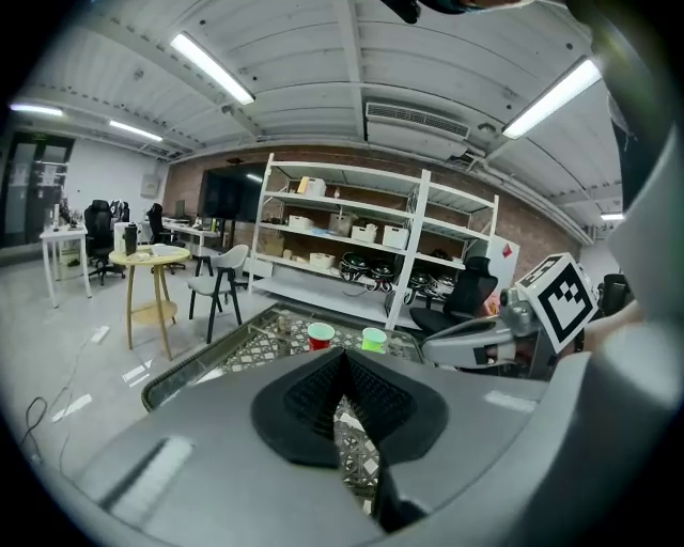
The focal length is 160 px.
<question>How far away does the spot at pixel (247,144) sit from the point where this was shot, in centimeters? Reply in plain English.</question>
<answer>From the lens, the spot at pixel (247,144) is about 239.7 cm away.</answer>
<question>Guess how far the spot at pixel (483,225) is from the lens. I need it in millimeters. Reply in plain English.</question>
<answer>In this image, the depth of the spot at pixel (483,225) is roughly 2076 mm.</answer>
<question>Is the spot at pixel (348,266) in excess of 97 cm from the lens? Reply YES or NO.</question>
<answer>YES.</answer>
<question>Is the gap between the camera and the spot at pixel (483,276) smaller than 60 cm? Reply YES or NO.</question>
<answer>NO.</answer>
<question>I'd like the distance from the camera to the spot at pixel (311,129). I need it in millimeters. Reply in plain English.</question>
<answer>The spot at pixel (311,129) is at a depth of 2345 mm.</answer>
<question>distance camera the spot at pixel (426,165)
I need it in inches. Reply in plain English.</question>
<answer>Along the camera's viewing axis, the spot at pixel (426,165) is 82.9 in out.</answer>
